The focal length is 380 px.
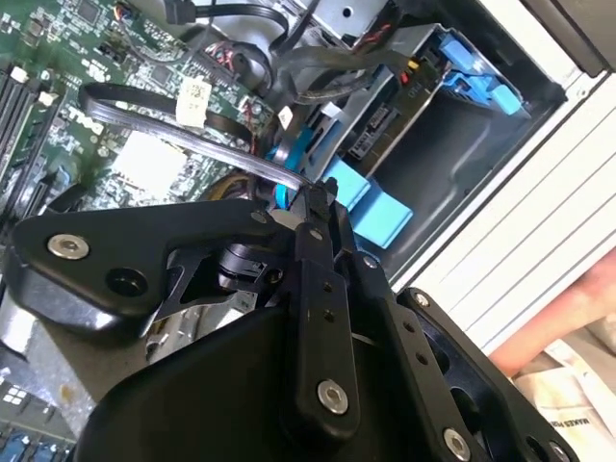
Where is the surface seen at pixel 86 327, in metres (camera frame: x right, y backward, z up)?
(-0.037, -0.064, -0.017)

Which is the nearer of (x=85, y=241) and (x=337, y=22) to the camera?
(x=85, y=241)

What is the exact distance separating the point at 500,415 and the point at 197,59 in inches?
11.24

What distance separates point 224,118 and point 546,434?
279mm

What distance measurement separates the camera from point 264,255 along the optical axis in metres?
0.104

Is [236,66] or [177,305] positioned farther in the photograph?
[236,66]

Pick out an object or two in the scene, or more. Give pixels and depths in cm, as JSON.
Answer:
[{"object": "disk", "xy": [374, 128], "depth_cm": 18.5}]

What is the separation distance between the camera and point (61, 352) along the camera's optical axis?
6.2 centimetres

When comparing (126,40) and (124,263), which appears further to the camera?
(126,40)

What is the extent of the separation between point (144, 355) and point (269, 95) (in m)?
0.268

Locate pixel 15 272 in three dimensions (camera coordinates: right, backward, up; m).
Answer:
(-0.048, -0.063, -0.007)

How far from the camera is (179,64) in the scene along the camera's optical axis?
0.281 m

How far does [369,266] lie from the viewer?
12.1 cm

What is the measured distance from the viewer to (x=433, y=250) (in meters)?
0.199

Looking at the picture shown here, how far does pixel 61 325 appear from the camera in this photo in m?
0.065

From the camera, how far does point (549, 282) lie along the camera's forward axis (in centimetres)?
43.1

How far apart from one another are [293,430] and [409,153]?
24.3 cm

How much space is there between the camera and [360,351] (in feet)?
0.286
